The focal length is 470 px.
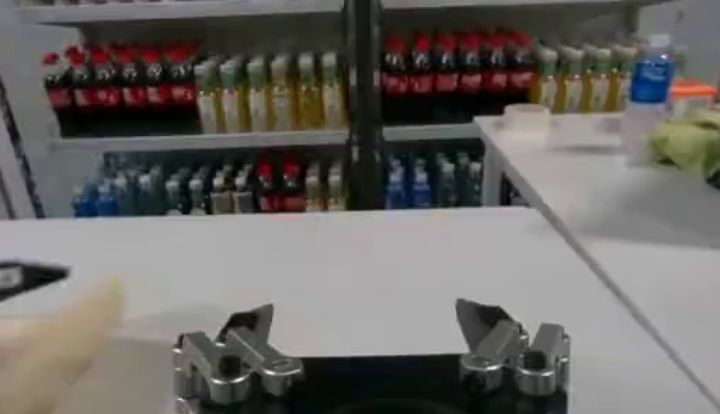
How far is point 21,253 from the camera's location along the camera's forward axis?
0.559 m

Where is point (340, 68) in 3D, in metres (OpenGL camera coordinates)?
(-0.057, 0.397, -1.342)

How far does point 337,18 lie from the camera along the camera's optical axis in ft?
5.178

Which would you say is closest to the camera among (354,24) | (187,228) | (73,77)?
(187,228)

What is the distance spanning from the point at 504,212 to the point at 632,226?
0.509 ft

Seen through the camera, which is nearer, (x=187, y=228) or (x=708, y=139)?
(x=187, y=228)

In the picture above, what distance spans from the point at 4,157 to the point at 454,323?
2307mm

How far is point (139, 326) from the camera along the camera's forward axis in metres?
0.417

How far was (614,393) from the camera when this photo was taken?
1.086ft

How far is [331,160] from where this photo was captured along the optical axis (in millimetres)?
1580

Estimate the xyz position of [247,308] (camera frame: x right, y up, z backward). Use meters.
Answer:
(-0.107, -0.097, -0.441)

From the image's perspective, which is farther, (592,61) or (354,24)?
(592,61)

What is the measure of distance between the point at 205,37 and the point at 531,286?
4.787 feet

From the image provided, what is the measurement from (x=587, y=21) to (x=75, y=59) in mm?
1627

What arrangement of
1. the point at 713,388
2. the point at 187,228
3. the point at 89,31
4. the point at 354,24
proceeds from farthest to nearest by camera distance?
the point at 89,31 > the point at 354,24 > the point at 187,228 > the point at 713,388

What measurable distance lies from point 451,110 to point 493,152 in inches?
17.75

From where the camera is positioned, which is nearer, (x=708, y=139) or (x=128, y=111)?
(x=708, y=139)

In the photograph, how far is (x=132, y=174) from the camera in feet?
4.795

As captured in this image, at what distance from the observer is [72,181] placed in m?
1.625

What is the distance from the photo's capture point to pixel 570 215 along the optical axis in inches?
24.44

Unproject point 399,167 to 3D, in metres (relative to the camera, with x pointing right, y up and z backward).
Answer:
(0.125, 0.124, -1.488)

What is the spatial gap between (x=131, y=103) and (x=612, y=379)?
138.0 centimetres

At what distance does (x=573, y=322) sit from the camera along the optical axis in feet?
1.341
